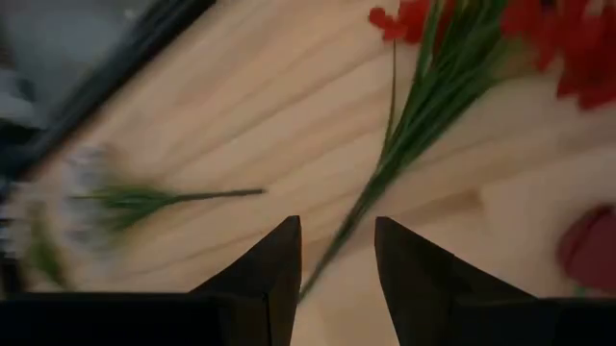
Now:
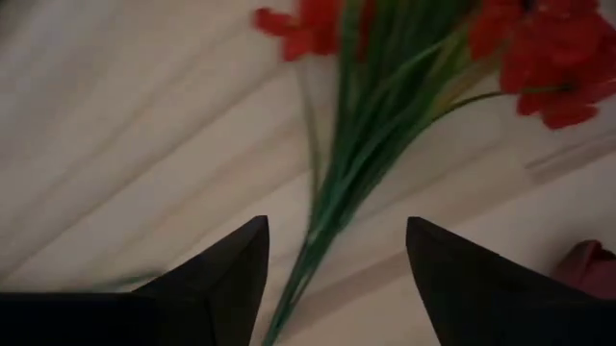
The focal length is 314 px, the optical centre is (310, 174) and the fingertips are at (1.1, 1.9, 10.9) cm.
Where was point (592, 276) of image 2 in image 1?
[587, 244]
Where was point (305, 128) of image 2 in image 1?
[390, 93]
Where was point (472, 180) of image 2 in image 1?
[509, 147]
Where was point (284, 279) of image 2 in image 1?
[348, 207]
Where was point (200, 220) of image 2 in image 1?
[299, 155]
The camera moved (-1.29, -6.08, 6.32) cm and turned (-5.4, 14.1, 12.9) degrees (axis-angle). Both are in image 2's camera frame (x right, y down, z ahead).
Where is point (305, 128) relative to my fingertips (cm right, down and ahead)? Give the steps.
In image 1: (390, 93)
Lens distortion: small
Corrected for the turn = (390, 93) rotated by (5.4, -14.1, -12.9) degrees = (289, 56)
Disparity in y = 56 - 128 = -72 px
Pixels from centre = 56 - 174 = -118 px
Depth = (focal length × move down - pixels from centre × move ahead) / disparity = (314 × (-6.08) - (-118) × 6.32) / (-72) = (-1909.12 - (-745.76)) / (-72) = -1163.36 / (-72) = 16.2 cm
Right of the camera = (x - centre x) × depth / focal length = (305 - 310) × 16.2 / 314 = -0.3 cm
Down from the camera = (y - centre y) × depth / focal length = (128 - 174) × 16.2 / 314 = -2.4 cm
From the fingertips = (right, down, depth) - fingertips = (-0.3, -2.4, 16.2) - (1.1, 1.9, 10.9) = (-1.4, -4.3, 5.3) cm
Between the fingers? no
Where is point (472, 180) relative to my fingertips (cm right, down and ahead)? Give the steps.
In image 1: (509, 147)
Lens distortion: small
Corrected for the turn = (509, 147) rotated by (5.4, -14.1, -12.9) degrees = (404, 90)
Disparity in y = 90 - 180 = -90 px
Pixels from centre = 90 - 174 = -84 px
Depth = (focal length × move down - pixels from centre × move ahead) / disparity = (314 × (-6.08) - (-84) × 6.32) / (-90) = (-1909.12 - (-530.88)) / (-90) = -1378.24 / (-90) = 15.3 cm
Right of the camera = (x - centre x) × depth / focal length = (472 - 310) × 15.3 / 314 = 7.9 cm
Down from the camera = (y - centre y) × depth / focal length = (180 - 174) × 15.3 / 314 = 0.3 cm
From the fingertips = (right, down, depth) - fingertips = (7.9, 0.3, 15.3) - (1.1, 1.9, 10.9) = (6.8, -1.6, 4.4) cm
Between the fingers? no
